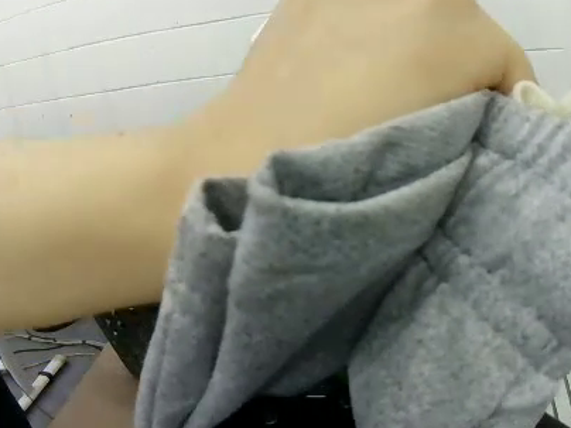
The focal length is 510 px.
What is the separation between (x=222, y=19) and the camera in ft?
5.416

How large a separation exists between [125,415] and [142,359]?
8.3 cm

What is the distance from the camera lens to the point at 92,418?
582 mm

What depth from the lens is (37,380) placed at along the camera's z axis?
1741 millimetres

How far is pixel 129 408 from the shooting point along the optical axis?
596 millimetres

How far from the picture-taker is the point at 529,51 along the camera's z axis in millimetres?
1514

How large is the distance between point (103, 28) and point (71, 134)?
0.473 m

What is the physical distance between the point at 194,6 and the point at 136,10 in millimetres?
228

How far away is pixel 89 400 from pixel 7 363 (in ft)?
4.395

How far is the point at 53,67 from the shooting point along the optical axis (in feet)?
6.069

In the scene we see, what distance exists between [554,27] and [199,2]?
121.8cm

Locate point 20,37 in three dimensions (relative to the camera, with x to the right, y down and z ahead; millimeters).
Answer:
(-1102, -710, 1822)

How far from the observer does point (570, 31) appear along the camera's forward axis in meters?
1.444

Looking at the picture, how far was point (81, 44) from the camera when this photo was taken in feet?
5.851

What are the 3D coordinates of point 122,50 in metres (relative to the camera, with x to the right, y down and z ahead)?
(-0.610, -0.600, 1.760)

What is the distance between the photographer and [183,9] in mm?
1657

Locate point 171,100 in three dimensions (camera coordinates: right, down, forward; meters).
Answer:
(-0.419, -0.410, 1.807)
